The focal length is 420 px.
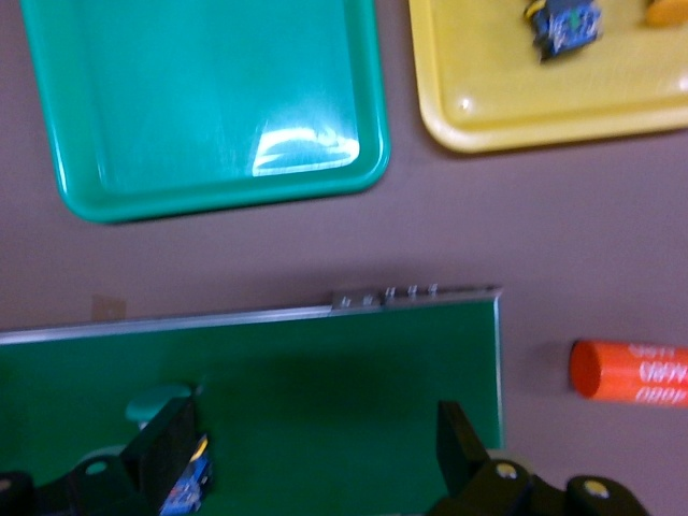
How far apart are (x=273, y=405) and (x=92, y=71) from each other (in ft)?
0.96

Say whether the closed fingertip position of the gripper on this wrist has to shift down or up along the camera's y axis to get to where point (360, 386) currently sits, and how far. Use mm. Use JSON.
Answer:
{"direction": "down", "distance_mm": 25}

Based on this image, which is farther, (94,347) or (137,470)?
(94,347)

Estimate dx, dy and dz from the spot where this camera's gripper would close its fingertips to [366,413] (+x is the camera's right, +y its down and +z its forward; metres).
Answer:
(0.024, 0.044, 0.118)

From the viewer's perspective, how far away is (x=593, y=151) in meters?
0.33

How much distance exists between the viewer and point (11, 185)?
33.8 centimetres

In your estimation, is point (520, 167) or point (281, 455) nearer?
point (281, 455)

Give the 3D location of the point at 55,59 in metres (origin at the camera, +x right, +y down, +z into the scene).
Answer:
(-0.217, -0.149, 0.306)

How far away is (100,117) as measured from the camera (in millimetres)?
328

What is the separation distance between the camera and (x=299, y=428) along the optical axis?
283 millimetres

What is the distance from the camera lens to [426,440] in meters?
0.28

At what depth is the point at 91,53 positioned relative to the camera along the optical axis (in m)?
0.32

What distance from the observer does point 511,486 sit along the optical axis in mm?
98

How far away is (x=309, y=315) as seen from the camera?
0.28m

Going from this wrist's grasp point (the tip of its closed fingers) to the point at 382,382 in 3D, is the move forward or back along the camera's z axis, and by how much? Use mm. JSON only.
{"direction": "forward", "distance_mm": 115}

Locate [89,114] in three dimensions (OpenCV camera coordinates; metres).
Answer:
(-0.204, -0.115, 0.327)

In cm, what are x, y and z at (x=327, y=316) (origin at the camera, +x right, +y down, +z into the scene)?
(-1.3, 3.7, 27.3)

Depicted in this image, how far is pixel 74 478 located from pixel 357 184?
24.8 centimetres

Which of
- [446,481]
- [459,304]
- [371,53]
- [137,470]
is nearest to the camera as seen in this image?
[137,470]

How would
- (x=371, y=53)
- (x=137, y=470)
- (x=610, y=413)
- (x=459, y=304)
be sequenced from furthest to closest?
(x=610, y=413)
(x=371, y=53)
(x=459, y=304)
(x=137, y=470)

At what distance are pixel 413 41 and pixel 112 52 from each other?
0.23m

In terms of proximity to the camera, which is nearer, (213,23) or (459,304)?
(459,304)

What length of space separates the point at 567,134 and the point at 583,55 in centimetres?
7.1

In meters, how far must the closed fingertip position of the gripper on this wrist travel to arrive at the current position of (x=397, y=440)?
0.14

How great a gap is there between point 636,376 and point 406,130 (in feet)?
0.83

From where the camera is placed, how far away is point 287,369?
0.28 m

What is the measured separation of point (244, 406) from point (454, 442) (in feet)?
0.63
